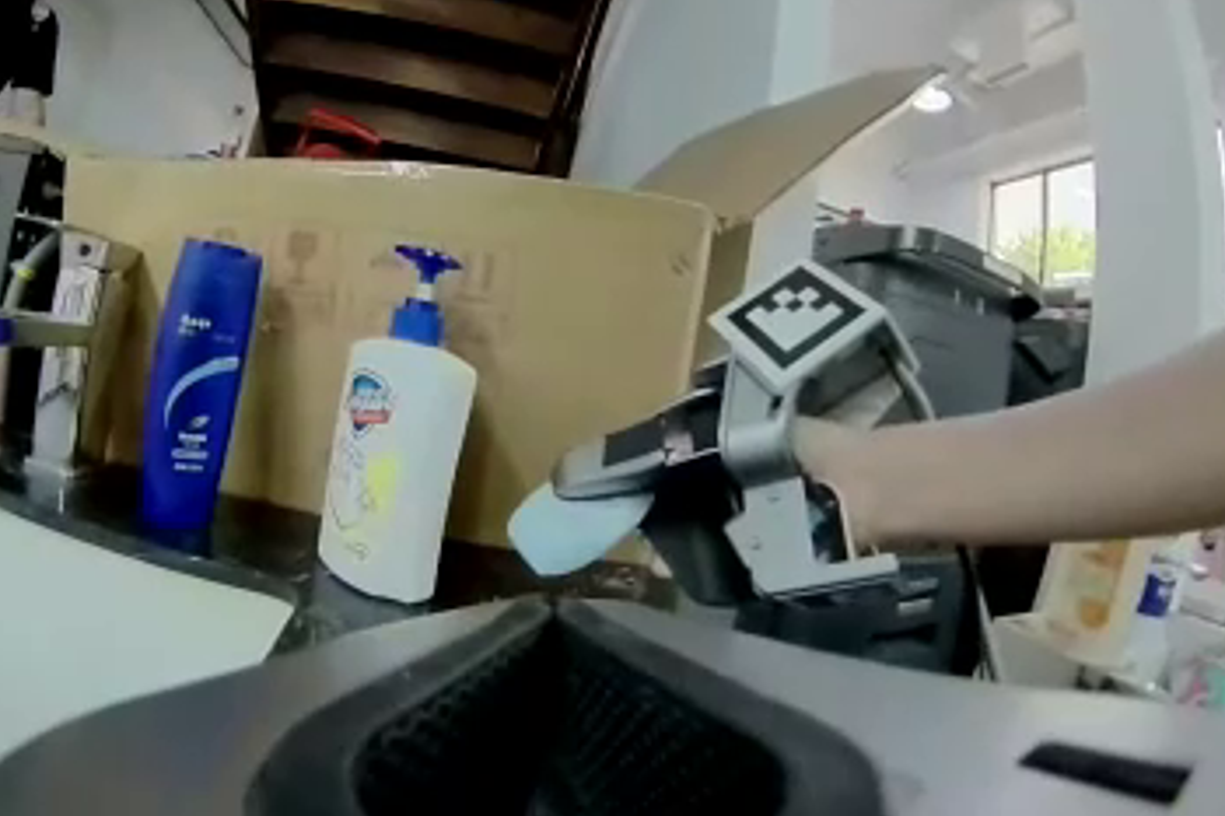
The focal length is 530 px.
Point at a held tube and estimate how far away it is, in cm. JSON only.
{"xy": [572, 523], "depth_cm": 28.6}
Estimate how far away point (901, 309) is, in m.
0.798
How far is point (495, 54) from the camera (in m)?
1.993
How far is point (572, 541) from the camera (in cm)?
28.5
